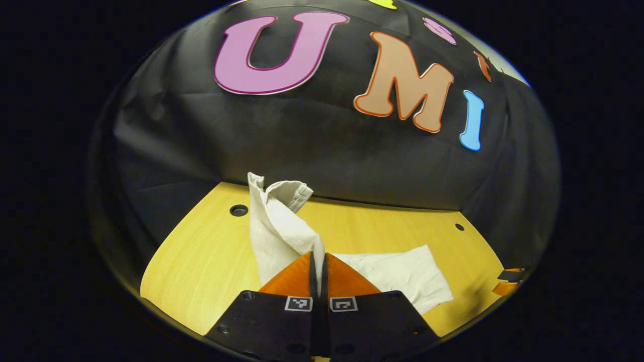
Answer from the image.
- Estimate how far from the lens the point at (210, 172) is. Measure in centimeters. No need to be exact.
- 44 cm.
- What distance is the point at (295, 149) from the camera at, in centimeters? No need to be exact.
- About 40 cm from the camera.
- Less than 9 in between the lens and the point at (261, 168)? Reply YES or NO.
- NO
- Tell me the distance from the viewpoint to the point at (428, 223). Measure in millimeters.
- About 481 mm.
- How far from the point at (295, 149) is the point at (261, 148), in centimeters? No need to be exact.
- The distance is about 9 cm.
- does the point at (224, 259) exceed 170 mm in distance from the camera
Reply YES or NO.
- YES
